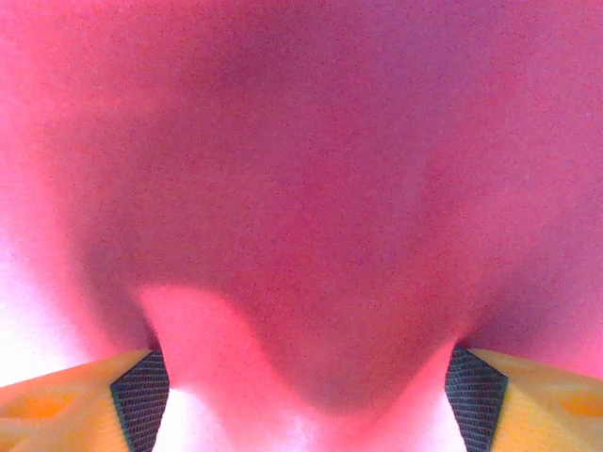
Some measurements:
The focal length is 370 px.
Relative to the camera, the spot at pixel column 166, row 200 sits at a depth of 0.073 meters.
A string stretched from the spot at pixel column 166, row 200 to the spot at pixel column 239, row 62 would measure 0.030 meters.
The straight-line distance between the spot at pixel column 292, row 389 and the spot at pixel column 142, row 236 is 0.053 meters.
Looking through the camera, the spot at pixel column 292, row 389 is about 0.093 meters away.
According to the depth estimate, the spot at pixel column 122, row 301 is 0.083 meters from the camera.
